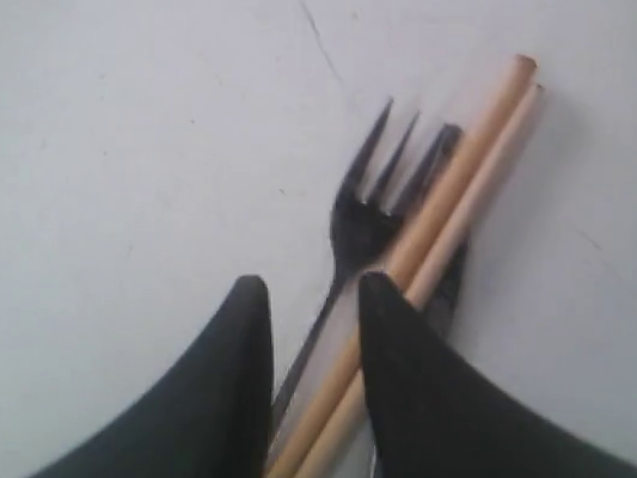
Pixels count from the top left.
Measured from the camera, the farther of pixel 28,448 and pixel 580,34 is pixel 28,448.
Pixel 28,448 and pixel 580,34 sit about 23.2 centimeters from each other.
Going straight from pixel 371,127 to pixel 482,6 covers 5.2 centimeters.
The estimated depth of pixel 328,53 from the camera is 19.1 centimeters.
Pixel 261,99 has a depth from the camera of 19.4 centimeters.
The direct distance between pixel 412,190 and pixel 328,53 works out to 5.3 centimeters.
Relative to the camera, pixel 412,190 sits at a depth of 18.9 centimeters.
